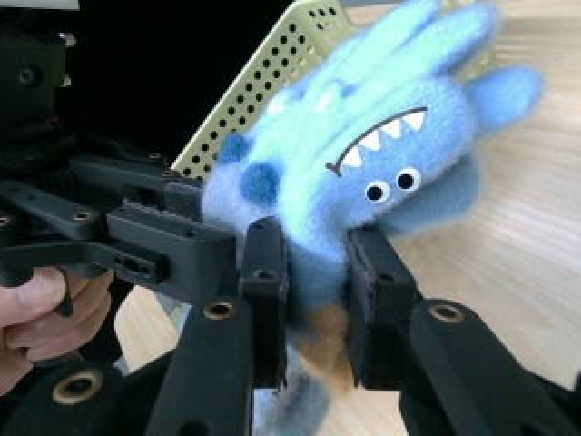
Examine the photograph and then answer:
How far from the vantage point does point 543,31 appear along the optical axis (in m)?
0.298

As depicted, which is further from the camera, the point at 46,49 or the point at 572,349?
the point at 572,349

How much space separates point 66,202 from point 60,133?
0.062 metres

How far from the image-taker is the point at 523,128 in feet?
0.893

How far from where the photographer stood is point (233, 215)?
0.360 feet

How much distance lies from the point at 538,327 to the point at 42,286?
234mm

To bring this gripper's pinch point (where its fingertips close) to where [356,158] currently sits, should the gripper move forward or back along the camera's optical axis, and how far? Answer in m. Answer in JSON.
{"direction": "back", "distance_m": 0.027}

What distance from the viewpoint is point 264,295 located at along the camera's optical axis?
0.230 feet

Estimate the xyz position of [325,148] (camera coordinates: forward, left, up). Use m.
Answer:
(0.090, -0.008, 0.016)

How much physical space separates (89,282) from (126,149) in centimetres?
6.2

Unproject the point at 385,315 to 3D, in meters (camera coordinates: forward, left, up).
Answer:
(0.072, -0.017, -0.018)

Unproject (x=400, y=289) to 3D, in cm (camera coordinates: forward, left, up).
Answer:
(7.1, -1.9, -1.3)

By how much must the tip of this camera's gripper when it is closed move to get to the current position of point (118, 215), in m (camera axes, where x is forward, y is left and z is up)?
(0.004, 0.055, 0.009)

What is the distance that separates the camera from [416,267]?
0.889 feet

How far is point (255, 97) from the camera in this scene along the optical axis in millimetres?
396

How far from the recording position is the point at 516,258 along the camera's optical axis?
0.775ft

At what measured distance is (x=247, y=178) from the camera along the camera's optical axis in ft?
0.342

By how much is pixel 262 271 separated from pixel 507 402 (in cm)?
4.2

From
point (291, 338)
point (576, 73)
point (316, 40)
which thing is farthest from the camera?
point (316, 40)

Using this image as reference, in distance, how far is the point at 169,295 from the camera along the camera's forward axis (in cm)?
12.1

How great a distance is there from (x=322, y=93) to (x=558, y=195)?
0.678ft

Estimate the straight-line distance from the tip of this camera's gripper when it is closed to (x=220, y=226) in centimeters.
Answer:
2.5

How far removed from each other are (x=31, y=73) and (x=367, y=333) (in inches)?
6.37

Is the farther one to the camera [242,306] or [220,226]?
[220,226]

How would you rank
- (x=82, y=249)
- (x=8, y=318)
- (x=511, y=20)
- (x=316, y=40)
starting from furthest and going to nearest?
(x=316, y=40) → (x=511, y=20) → (x=8, y=318) → (x=82, y=249)

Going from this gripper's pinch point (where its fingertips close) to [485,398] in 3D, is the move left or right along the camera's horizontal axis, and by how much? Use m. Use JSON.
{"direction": "right", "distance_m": 0.020}

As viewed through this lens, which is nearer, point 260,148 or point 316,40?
point 260,148
